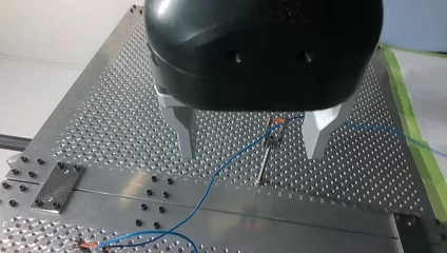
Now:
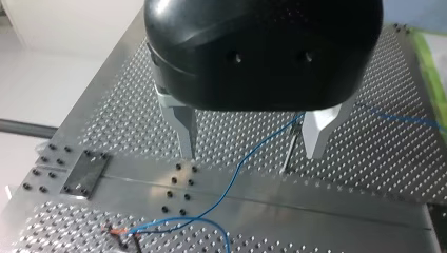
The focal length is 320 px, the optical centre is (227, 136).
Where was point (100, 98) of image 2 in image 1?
[76, 109]
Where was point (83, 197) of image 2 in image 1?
[55, 211]
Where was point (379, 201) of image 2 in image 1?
[349, 211]
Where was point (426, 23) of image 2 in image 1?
[396, 40]
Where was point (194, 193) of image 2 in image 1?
[169, 205]
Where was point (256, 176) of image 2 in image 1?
[231, 188]
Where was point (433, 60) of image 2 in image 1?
[402, 75]
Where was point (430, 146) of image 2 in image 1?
[398, 157]
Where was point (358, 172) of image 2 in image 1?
[330, 183]
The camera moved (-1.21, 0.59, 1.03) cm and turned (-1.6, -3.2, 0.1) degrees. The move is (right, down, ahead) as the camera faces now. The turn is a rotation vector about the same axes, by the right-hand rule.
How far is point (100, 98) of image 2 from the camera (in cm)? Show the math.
Match in image 1: (76, 109)
Lens distortion: small
Corrected for the turn = (76, 109) rotated by (1.6, 3.2, -0.1) degrees = (97, 101)
Shift in x = 97 - 100 = -3 px, too small to triangulate
Estimated depth ≈ 70.4 cm
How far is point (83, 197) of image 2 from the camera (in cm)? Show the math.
Match in image 1: (55, 211)
Lens distortion: small
Corrected for the turn = (55, 211) rotated by (1.6, 3.2, -0.1) degrees = (78, 200)
Shift in x = 78 - 83 = -5 px, too small to triangulate
Estimated depth ≈ 53.8 cm
